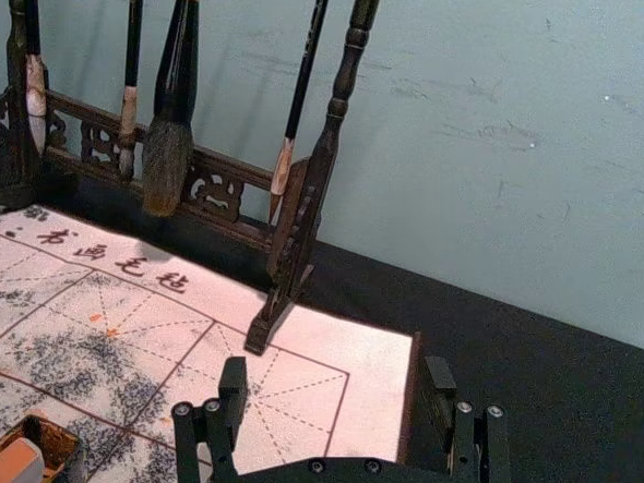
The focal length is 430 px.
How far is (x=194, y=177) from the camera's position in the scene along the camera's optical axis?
12.20 inches

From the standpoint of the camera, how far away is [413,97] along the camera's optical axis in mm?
373

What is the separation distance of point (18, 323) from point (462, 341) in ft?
1.040

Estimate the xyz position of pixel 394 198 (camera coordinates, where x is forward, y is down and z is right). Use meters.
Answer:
(0.412, -0.041, 0.069)

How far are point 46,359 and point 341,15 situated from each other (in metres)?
0.334

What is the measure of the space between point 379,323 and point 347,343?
4.2cm

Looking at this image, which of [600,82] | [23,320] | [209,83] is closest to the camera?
[23,320]

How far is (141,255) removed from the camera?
346 millimetres

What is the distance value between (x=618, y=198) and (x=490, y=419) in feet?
1.061

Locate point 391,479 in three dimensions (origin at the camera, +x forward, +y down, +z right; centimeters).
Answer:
(9.6, 5.3, 1.5)

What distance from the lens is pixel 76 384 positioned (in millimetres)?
236

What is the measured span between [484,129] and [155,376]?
12.57 inches

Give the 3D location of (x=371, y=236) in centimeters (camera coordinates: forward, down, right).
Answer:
(43.2, -0.6, 5.0)

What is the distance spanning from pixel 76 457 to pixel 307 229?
0.173 meters

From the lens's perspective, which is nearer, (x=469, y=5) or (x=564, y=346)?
(x=469, y=5)

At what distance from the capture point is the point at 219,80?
407 millimetres

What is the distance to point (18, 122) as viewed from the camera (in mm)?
329

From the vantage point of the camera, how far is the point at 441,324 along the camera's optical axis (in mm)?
368

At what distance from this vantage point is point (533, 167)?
0.374 meters

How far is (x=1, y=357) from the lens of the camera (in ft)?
0.786

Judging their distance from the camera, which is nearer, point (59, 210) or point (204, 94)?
point (59, 210)

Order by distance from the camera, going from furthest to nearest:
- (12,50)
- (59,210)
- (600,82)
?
(59,210) > (600,82) > (12,50)

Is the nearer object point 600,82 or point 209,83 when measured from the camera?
point 600,82
